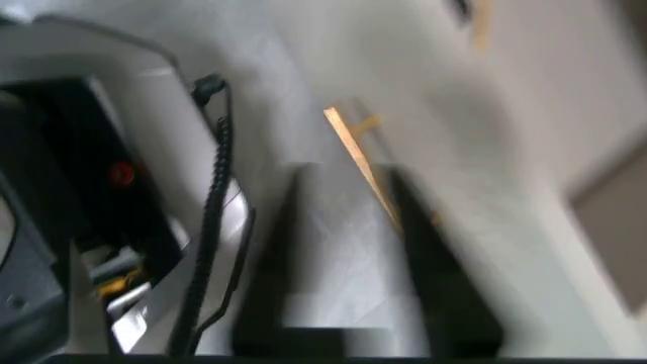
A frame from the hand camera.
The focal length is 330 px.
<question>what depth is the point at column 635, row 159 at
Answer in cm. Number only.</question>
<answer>36.8</answer>
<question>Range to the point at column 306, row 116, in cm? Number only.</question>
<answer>73.6</answer>
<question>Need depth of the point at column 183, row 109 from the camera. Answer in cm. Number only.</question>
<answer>45.6</answer>
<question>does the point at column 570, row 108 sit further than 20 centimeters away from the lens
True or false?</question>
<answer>True</answer>
